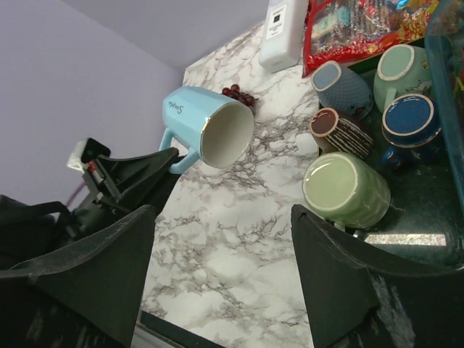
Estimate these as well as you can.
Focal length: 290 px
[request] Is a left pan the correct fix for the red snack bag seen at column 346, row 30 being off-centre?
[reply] no
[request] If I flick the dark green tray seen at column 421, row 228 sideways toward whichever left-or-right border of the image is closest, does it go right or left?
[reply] right
